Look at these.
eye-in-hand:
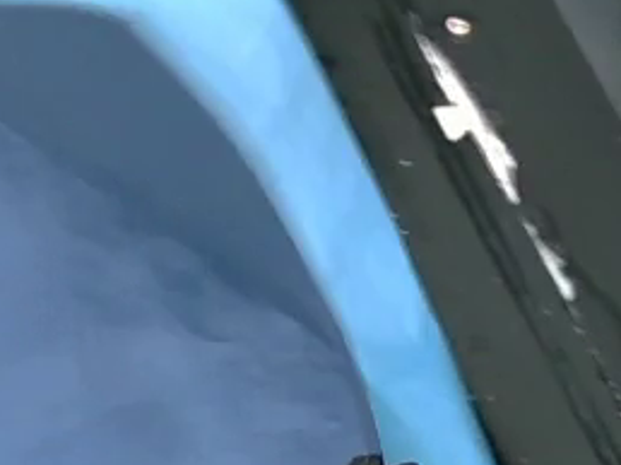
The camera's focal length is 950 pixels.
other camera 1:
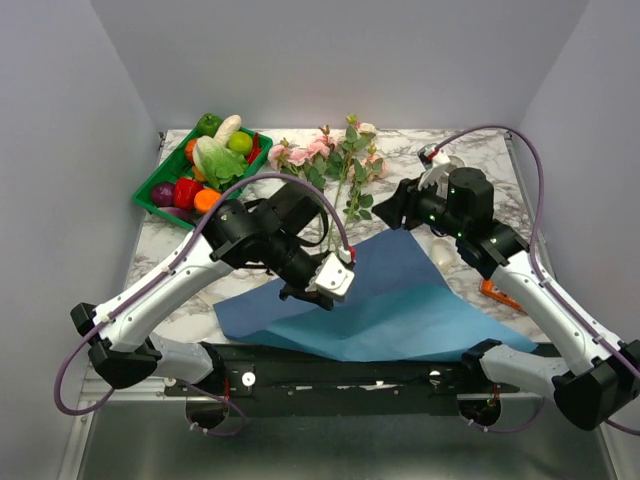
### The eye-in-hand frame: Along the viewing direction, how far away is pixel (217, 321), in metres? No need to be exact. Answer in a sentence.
Pixel (217, 321) lies at roughly 0.44 m from the camera.

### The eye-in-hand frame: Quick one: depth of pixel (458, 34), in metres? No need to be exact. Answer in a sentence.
In camera coordinates, pixel (458, 34) has a depth of 0.45 m.

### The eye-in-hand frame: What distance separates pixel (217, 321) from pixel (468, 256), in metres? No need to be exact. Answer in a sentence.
Going straight from pixel (217, 321) to pixel (468, 256) covers 0.12 m.

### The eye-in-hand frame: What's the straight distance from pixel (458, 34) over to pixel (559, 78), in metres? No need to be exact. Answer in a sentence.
distance from pixel (458, 34) to pixel (559, 78) is roughly 0.05 m

